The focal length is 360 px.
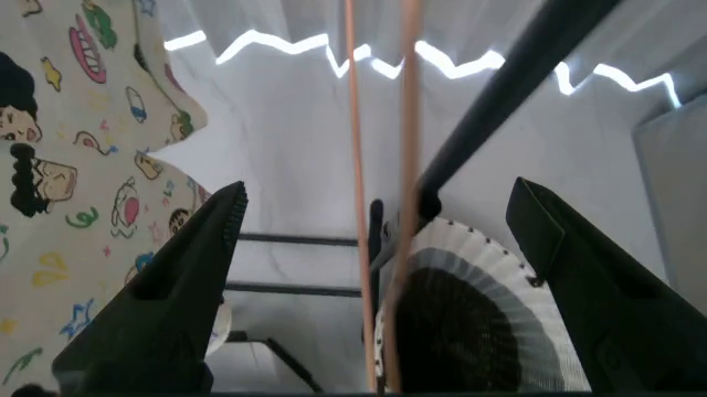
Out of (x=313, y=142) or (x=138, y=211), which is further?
(x=313, y=142)

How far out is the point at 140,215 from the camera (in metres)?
0.358

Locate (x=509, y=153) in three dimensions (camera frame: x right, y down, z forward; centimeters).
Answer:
(52.0, -14.5, 117.1)

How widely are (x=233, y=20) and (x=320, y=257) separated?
743 millimetres

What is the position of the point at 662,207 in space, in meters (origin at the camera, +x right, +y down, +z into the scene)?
(1.009, 0.033, 1.145)

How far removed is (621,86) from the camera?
1.214 m

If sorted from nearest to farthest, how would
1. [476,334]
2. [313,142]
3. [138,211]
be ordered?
1. [138,211]
2. [476,334]
3. [313,142]

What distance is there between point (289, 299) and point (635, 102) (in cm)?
132.4

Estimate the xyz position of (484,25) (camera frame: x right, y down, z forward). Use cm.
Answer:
(37.5, -48.6, 100.1)

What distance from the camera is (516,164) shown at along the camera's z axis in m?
1.167

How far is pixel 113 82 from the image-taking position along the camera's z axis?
1.152 feet

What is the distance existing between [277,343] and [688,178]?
132.7 cm

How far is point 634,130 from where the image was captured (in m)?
1.207

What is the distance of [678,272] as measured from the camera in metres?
1.104

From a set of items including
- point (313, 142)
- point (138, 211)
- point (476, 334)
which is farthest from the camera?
point (313, 142)

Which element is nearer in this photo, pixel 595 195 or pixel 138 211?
pixel 138 211

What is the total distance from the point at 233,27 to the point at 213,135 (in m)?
0.331

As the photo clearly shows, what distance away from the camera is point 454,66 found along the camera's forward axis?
1173 millimetres

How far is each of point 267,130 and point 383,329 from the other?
766mm

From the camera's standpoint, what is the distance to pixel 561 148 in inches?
46.53

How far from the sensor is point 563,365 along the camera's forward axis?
0.670 metres

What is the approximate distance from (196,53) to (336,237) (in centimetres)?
75.1

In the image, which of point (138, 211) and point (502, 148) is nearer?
point (138, 211)
